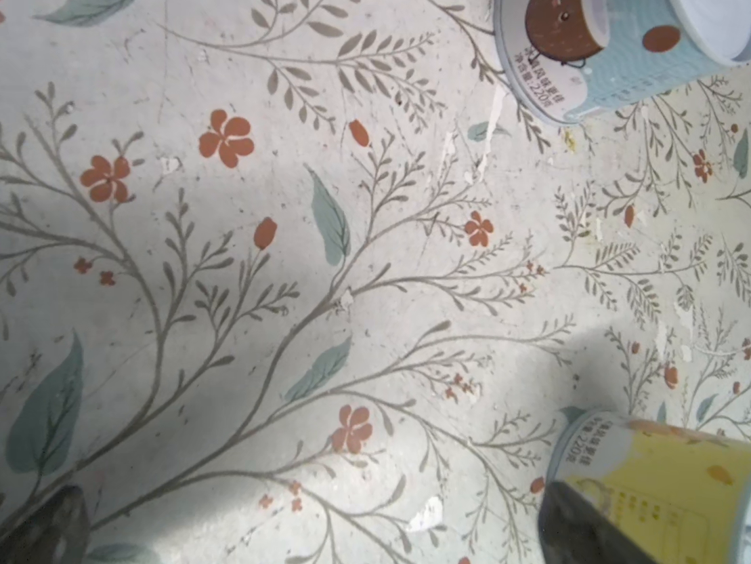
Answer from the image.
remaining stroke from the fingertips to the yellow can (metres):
0.029
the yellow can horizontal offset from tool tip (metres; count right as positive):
0.128
